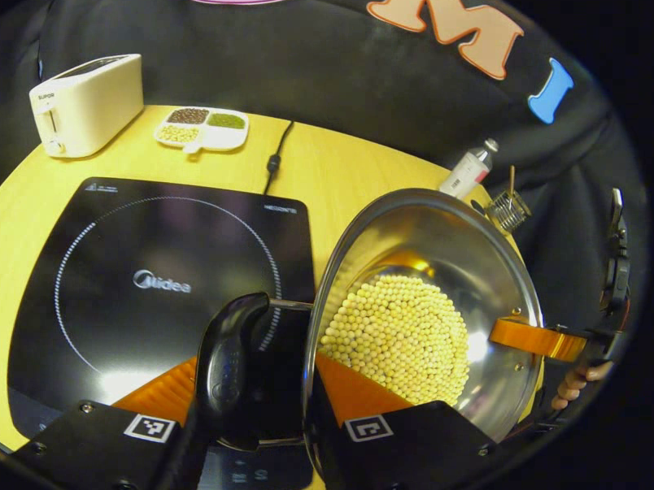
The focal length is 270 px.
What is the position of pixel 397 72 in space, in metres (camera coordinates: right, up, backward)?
(0.170, 0.380, -0.399)

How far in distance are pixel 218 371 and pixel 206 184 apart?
11.70 inches

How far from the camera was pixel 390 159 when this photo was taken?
551 millimetres

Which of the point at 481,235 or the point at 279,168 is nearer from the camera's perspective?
the point at 481,235

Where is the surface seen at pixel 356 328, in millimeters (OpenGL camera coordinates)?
(25, -72, -191)

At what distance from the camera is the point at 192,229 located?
0.708 feet

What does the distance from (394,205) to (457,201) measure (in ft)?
0.243

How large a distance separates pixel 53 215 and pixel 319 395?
35.9 cm

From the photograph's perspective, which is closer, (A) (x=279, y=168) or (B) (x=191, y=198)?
(B) (x=191, y=198)

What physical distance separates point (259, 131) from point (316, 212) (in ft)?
0.758

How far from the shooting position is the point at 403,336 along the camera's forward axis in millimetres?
203

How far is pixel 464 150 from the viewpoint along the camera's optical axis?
581 millimetres

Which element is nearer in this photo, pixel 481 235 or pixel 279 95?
pixel 481 235

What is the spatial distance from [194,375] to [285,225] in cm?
19.4

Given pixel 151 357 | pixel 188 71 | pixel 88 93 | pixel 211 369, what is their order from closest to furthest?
1. pixel 211 369
2. pixel 151 357
3. pixel 88 93
4. pixel 188 71

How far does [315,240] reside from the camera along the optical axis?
327 mm

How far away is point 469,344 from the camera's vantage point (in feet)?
0.751

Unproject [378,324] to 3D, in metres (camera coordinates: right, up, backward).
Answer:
(0.045, -0.072, -0.200)

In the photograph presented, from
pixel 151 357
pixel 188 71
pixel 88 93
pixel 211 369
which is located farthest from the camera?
pixel 188 71

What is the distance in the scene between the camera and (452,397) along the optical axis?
18.2cm

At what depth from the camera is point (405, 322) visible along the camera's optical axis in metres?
0.213

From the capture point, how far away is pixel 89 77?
15.9cm
